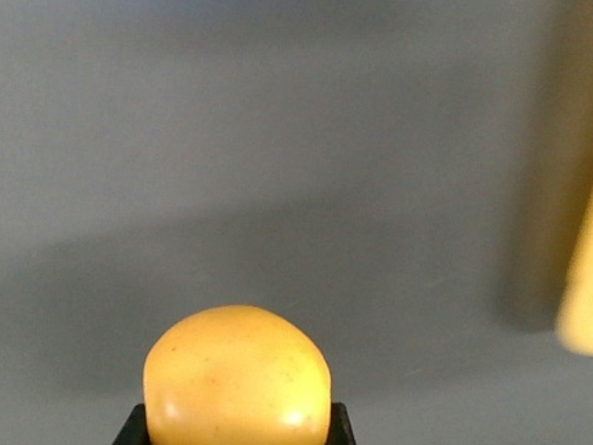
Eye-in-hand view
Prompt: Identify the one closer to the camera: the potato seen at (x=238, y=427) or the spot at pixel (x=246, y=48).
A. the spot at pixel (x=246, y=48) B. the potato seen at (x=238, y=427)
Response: B. the potato seen at (x=238, y=427)

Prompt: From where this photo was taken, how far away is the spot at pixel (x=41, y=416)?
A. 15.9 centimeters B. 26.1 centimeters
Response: B. 26.1 centimeters

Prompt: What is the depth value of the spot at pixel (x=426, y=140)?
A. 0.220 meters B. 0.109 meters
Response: A. 0.220 meters

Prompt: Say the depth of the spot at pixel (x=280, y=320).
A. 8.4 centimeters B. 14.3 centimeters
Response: B. 14.3 centimeters

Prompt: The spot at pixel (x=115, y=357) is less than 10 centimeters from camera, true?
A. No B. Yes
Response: A. No

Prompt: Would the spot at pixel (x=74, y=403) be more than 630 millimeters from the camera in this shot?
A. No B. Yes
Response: A. No

